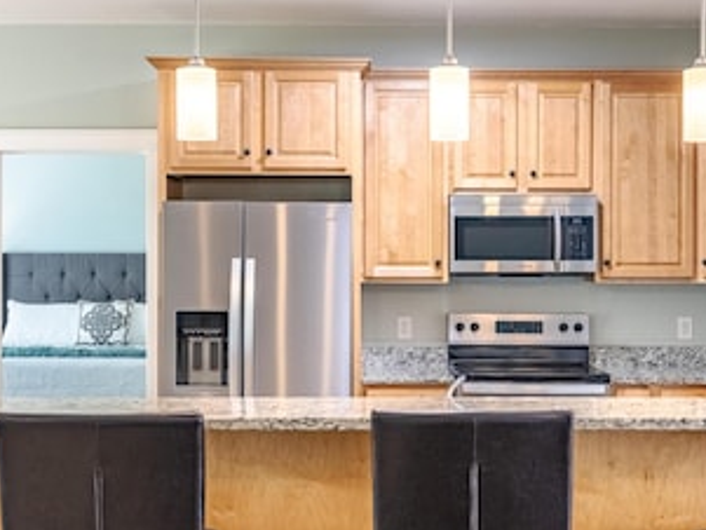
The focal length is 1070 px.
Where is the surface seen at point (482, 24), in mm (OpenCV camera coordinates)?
(616, -1144, 5053)

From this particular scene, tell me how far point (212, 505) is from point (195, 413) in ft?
1.88

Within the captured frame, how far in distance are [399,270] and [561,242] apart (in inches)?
29.2

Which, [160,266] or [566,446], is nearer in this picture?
[566,446]

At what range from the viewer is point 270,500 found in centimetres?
266

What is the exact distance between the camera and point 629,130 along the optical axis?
478cm

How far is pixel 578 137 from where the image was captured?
479cm

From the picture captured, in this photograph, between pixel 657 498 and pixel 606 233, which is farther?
pixel 606 233

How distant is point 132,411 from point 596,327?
3.24 m

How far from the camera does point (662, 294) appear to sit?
5.11 meters

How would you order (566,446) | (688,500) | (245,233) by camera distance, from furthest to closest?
(245,233) > (688,500) > (566,446)

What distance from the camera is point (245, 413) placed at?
2.45 m

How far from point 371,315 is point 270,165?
3.14 ft

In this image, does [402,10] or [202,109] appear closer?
[202,109]

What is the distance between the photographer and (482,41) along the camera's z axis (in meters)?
5.11

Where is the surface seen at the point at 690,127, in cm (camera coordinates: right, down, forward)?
(82, -33, 254)

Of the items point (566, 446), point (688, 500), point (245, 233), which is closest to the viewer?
point (566, 446)

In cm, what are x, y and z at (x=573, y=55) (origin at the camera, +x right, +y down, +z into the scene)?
(106, -101, 510)

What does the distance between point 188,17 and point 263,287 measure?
1.43 metres

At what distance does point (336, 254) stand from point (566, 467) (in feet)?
7.97

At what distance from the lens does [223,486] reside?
2.67 metres

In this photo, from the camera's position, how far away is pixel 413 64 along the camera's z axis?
16.7ft

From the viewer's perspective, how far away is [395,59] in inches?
201
